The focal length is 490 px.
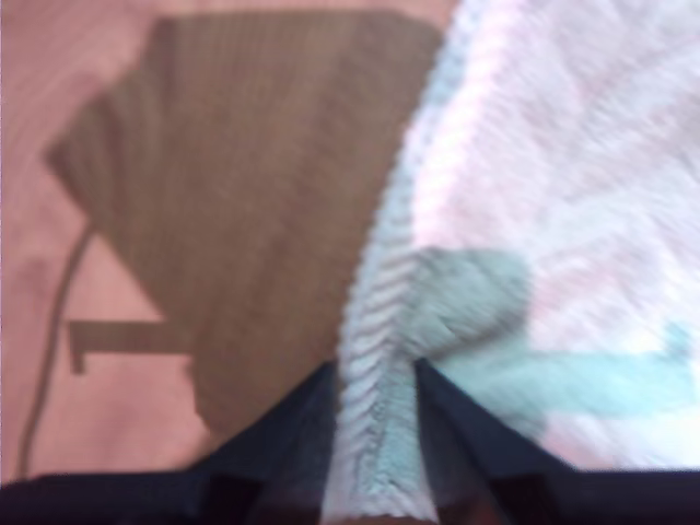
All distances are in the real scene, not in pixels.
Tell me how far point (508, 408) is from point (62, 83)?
0.557 feet

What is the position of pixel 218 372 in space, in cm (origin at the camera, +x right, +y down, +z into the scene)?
(-4.6, 3.4, 16.4)

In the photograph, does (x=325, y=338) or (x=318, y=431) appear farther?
(x=325, y=338)

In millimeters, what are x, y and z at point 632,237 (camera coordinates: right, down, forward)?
(74, -8, 134)

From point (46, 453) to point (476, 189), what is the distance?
0.171m

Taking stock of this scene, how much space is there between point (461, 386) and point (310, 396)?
0.051 meters

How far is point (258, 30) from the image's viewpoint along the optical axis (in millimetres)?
150

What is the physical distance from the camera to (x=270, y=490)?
7.8 cm

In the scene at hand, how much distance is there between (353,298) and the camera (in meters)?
0.153

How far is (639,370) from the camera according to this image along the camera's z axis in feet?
0.443

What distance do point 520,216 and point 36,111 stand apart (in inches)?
6.12

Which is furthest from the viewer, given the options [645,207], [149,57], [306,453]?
[149,57]

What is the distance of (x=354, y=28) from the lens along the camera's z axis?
0.147 m

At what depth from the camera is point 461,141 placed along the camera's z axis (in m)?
0.138

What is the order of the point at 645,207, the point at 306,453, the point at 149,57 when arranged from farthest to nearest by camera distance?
the point at 149,57 > the point at 645,207 > the point at 306,453

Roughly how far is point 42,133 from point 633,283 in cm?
18.6

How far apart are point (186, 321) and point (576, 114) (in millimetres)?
133

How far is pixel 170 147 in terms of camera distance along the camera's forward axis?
0.157 meters

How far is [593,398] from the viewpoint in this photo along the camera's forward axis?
0.136m

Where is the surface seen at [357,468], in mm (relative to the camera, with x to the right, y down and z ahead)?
(0, 58, 144)

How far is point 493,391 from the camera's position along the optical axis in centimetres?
13.9

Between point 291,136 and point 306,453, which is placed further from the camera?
point 291,136

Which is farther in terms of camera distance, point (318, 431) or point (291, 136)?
point (291, 136)
